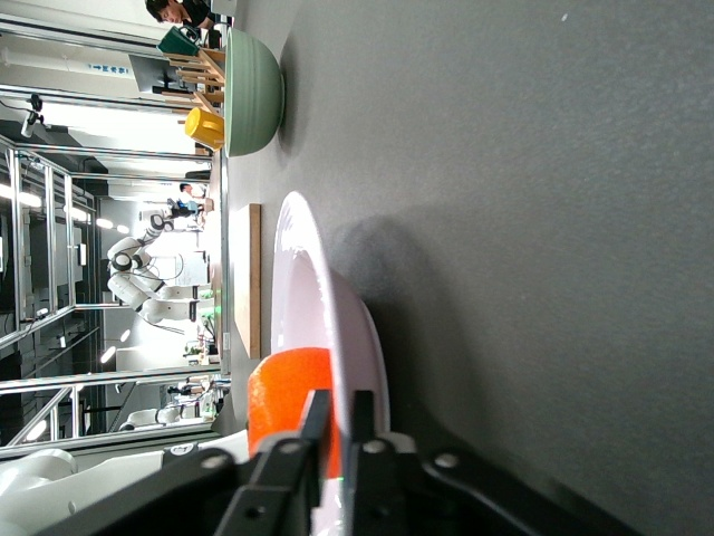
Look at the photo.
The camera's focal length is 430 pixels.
How far away from the viewer does the surface at [99, 510] sit? -> 94 millimeters
How far are the surface at [147, 460] and the surface at [503, 37] from each other? -> 800 millimeters
How far are the surface at [99, 510] and the surface at [307, 469] from each other? -> 49 millimeters
In this photo, does the surface at [368, 467] lie less than 80 millimeters from the point the shot was taken from? Return a boolean. -> false
how far away is the surface at [147, 460] from the camera in this shot -> 708 millimeters
The surface at [54, 99] and the surface at [534, 355]: distance? -> 2178 millimeters
does the surface at [54, 99] sit closer to the lens than the surface at [503, 37] does
Return a boolean. -> false
please estimate depth for the surface at [534, 355] -> 118 millimeters
